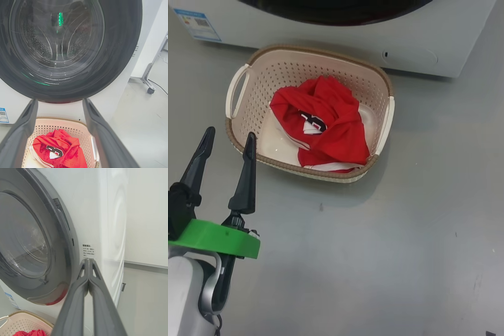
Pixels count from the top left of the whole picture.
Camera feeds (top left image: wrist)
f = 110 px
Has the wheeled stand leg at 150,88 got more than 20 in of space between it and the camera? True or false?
True

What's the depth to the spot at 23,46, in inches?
It's 14.0 in away.

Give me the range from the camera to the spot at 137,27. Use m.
Looks like 0.330 m.

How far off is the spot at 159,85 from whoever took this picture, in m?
Depth: 1.277 m.

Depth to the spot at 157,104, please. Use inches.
I'd estimate 38.3 in.

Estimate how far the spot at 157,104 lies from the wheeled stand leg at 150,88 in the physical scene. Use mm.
Somewhere around 172 mm.

